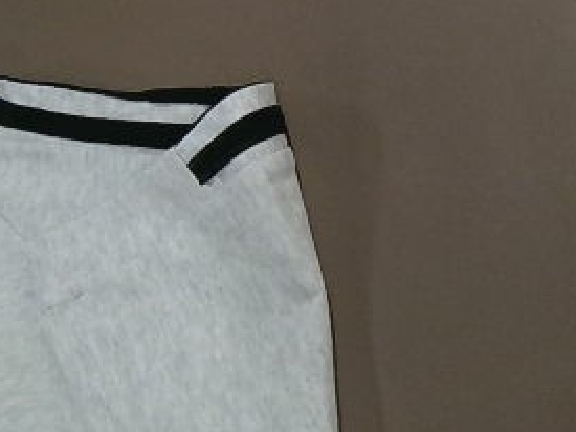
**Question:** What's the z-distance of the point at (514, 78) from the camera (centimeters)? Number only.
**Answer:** 36.9

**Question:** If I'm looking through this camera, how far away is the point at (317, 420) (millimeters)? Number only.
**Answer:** 351

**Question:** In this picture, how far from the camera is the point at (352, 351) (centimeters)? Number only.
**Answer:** 36.5

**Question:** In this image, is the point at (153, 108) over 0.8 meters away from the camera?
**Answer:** No

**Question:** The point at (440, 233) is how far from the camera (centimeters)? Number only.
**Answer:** 36.3

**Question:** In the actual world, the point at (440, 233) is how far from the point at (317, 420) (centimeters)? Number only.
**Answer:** 8.2

